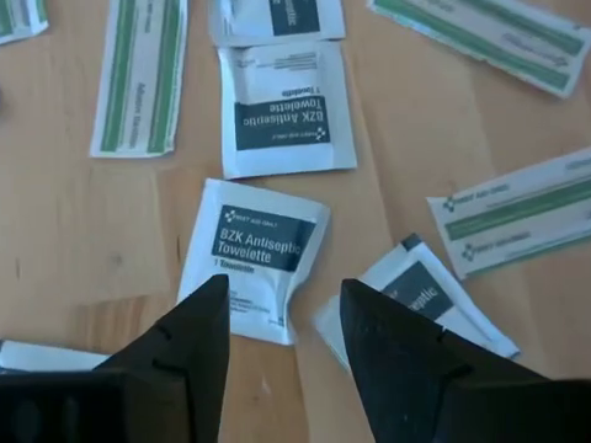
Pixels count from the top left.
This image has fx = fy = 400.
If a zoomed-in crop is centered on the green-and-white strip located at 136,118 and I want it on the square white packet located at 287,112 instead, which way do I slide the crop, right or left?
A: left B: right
B
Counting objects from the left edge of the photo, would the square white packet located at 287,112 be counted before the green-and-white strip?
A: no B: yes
A
